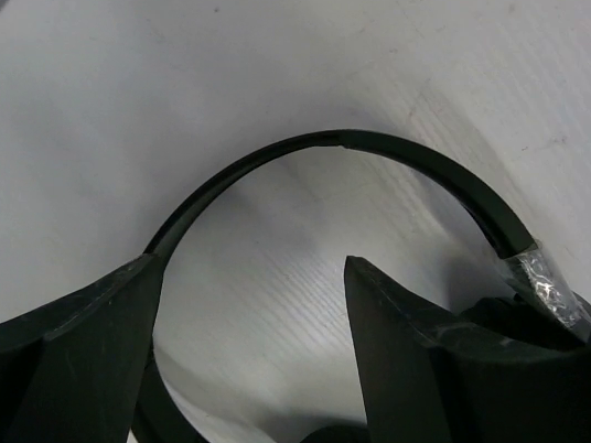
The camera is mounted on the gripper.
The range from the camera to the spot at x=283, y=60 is 0.155 m.
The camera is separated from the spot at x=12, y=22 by 0.151 m.
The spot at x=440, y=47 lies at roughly 0.154 m from the camera.
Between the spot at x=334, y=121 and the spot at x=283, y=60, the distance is 0.029 m.
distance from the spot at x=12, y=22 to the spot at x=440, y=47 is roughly 0.156 m
